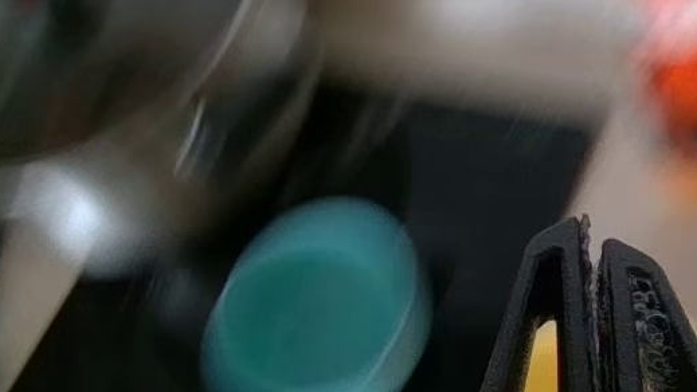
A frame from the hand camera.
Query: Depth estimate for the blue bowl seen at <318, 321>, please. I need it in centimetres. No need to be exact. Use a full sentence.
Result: Seen from the camera, the blue bowl seen at <318, 321> lies at a depth of 49 cm.
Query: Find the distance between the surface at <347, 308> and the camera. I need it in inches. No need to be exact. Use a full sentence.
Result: In this image, the depth of the surface at <347, 308> is roughly 19 in.
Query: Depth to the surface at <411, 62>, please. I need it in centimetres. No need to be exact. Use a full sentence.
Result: In this image, the depth of the surface at <411, 62> is roughly 61 cm.
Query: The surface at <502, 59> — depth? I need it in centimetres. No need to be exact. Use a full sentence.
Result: The camera is separated from the surface at <502, 59> by 58 cm.
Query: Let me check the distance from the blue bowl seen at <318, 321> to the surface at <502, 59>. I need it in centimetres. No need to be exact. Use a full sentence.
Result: The vector from the blue bowl seen at <318, 321> to the surface at <502, 59> has a length of 22 cm.
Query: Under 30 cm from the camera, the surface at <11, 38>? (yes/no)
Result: no
